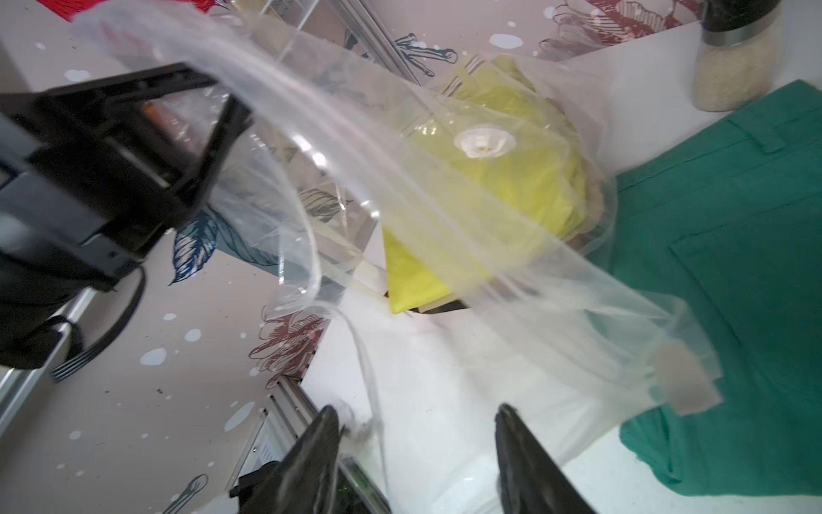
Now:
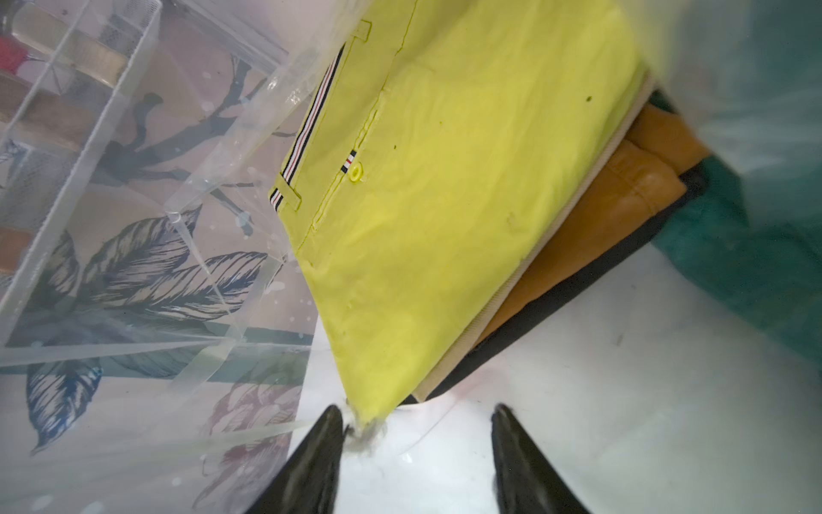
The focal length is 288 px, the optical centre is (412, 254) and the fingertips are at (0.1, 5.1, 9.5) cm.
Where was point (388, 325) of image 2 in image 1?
[420, 273]
